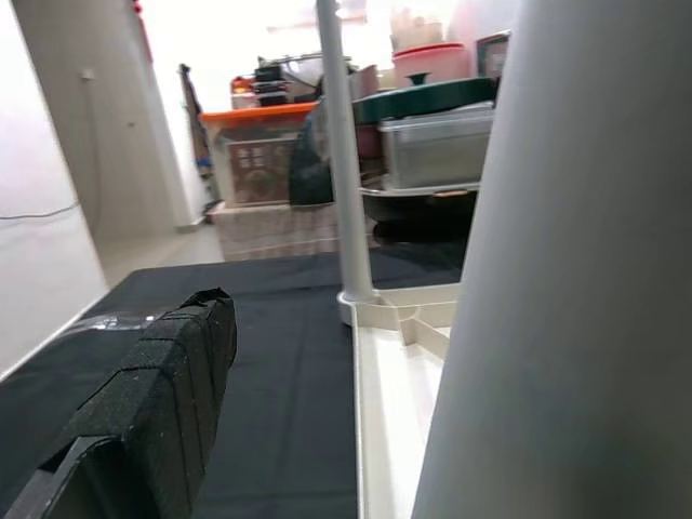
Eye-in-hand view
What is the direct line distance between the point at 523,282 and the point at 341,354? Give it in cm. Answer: about 49.3 cm
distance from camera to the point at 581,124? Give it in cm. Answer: about 6.3 cm
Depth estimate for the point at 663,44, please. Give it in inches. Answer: about 2.7 in
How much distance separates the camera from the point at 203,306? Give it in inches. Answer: about 3.5 in
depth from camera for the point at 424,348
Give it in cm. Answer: about 49.8 cm
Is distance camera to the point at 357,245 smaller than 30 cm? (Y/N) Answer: N
